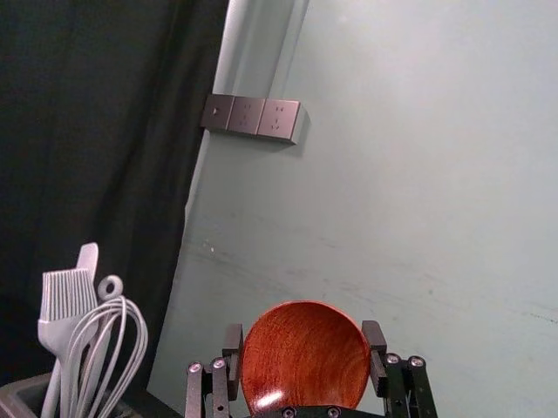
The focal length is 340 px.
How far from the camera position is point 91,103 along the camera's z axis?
28.15 inches

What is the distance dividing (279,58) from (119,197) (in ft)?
1.639

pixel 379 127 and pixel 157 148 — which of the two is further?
pixel 157 148

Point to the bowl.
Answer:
(305,358)

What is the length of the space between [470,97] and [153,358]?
36.59 inches

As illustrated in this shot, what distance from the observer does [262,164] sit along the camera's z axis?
814mm

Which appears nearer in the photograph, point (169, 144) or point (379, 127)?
point (379, 127)

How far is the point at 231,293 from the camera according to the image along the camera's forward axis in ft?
2.669

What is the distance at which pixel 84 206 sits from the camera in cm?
75.5

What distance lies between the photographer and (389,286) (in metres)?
0.658

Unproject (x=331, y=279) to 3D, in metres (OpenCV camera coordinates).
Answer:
(0.111, 0.144, 0.710)

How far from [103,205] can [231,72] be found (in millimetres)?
449

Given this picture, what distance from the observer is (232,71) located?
0.867m

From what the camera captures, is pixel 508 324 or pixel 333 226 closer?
pixel 508 324

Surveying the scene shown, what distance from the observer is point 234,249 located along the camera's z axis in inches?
32.44

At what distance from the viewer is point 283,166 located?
0.787 meters

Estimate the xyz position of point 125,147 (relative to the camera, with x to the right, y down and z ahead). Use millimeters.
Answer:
(-348, -142, 782)

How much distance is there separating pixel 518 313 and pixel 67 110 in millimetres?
916
